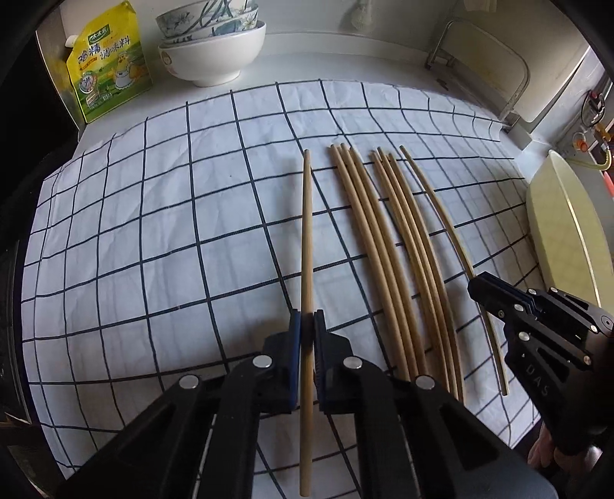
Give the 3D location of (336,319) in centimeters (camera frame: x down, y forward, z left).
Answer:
(3.8, 13.9, -1.8)

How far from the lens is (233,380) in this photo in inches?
2.54

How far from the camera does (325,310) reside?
14.0 cm

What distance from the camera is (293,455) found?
10.4 cm

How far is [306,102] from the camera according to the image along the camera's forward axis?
20.2cm

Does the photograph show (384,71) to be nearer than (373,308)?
No

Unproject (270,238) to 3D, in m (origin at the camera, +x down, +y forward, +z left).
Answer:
(-0.013, 0.154, 0.024)

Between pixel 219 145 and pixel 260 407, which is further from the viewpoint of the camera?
pixel 219 145

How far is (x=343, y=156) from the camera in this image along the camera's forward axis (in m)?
0.19

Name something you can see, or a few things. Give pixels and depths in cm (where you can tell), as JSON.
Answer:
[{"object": "yellow seasoning bag", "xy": [107, 65]}, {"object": "metal rack", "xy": [491, 40]}, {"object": "white checked cloth", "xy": [153, 238], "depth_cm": 14.4}]

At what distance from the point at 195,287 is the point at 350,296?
99 millimetres

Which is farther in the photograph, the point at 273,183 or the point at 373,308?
the point at 273,183

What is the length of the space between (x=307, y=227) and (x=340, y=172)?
0.06 m

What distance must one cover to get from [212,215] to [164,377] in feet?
0.37

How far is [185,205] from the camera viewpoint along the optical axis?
0.16 metres

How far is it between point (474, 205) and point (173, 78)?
1.422 feet

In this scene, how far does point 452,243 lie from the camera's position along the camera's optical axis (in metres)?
0.17

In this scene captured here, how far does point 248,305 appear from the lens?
5.37 inches
